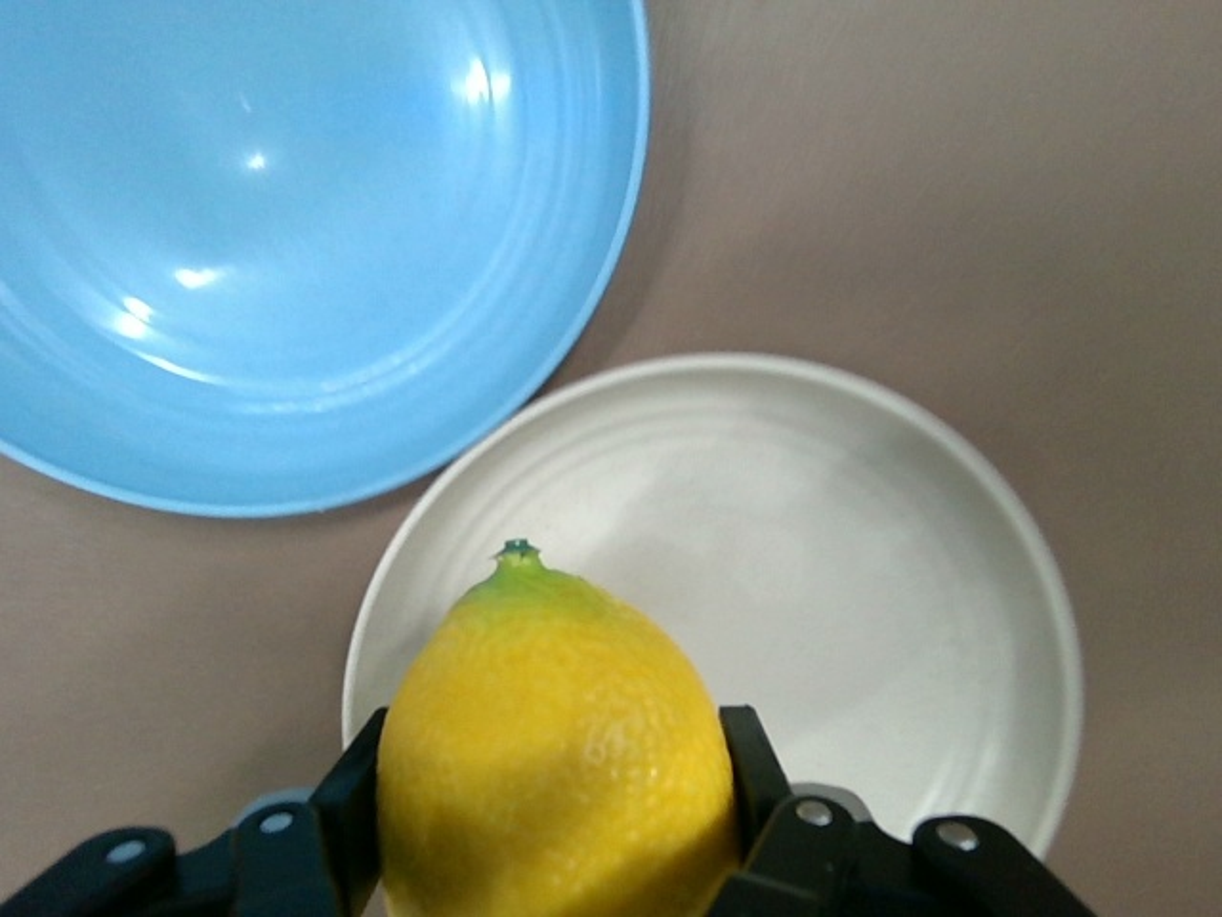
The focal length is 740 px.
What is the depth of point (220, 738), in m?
0.239
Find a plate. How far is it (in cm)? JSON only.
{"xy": [308, 239], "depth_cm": 20.7}
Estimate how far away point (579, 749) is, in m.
0.118
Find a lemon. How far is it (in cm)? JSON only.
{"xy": [554, 759], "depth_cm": 11.7}
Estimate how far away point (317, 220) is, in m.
0.206
